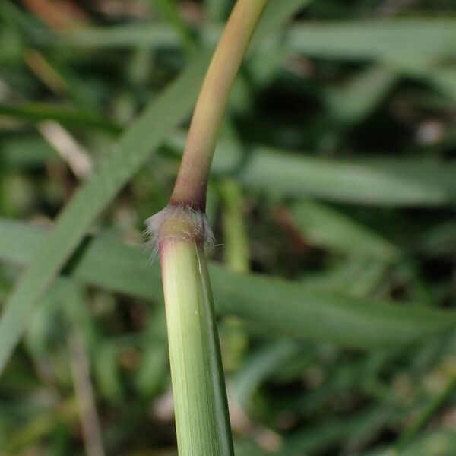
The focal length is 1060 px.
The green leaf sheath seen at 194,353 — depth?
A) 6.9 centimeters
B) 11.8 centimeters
A) 6.9 centimeters
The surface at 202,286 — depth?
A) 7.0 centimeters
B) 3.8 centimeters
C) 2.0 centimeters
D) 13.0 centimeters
A) 7.0 centimeters
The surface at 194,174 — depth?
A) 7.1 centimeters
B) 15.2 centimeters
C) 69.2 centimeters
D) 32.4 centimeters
A) 7.1 centimeters
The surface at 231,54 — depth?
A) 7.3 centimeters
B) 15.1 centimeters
A) 7.3 centimeters
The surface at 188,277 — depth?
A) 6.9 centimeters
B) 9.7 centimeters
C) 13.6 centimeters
A) 6.9 centimeters
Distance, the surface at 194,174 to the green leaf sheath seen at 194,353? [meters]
0.012 meters.
